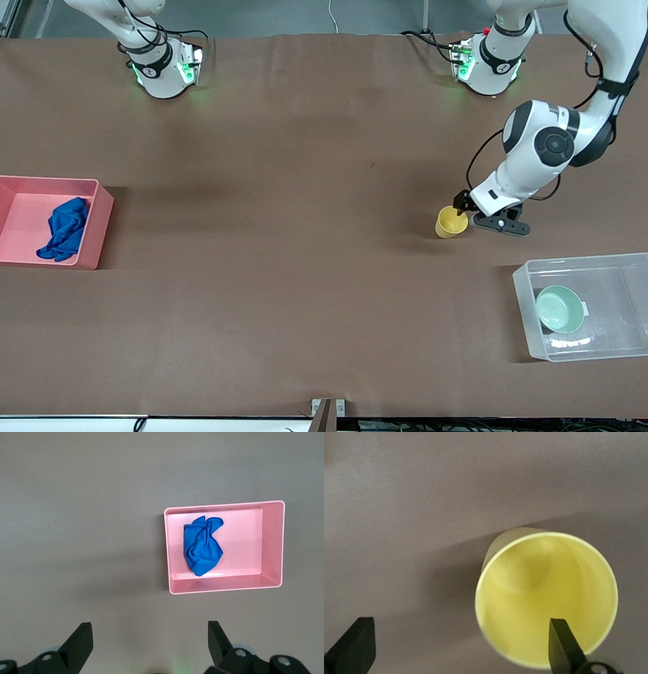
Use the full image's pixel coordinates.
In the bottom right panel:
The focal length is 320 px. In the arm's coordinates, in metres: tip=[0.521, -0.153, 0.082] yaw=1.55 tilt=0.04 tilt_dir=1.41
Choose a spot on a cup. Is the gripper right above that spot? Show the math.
Cup: at (544, 594)
Where the gripper would land: (464, 588)
Offset right in the picture ≈ 0.060 m
Offset up in the picture ≈ -0.001 m
Picture right, in the arm's axes = (cos(yaw), sin(yaw)) = (cos(1.55), sin(1.55)) = (0.021, 1.000)
Picture up, in the arm's axes = (-sin(yaw), cos(yaw)) = (-1.000, 0.021)
Move = offset right · picture right + offset up · picture up = 0.060 · (0.021, 1.000) + (-0.001) · (-1.000, 0.021) = (0.002, 0.060) m
Goal = tip + move = (0.521, -0.153) + (0.002, 0.060) = (0.523, -0.093) m
Length of the move = √(0.002² + 0.060²) = 0.060 m
Lined up (within 0.02 m)? 0.060 ≥ 0.02, so no
